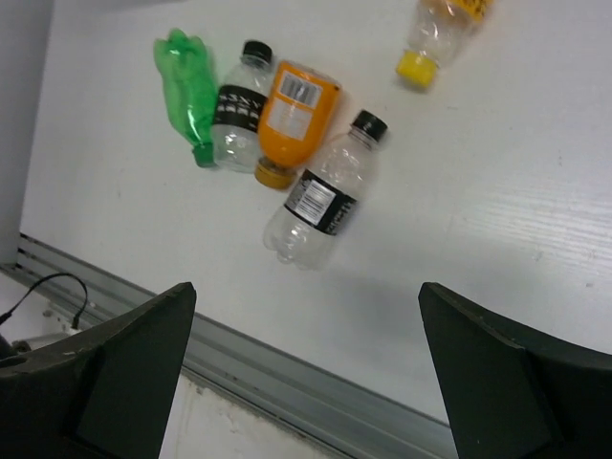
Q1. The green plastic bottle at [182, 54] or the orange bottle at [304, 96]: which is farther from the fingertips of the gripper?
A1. green plastic bottle

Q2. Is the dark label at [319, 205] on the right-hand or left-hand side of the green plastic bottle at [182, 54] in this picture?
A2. right

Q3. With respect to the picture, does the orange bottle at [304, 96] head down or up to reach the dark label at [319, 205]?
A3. down

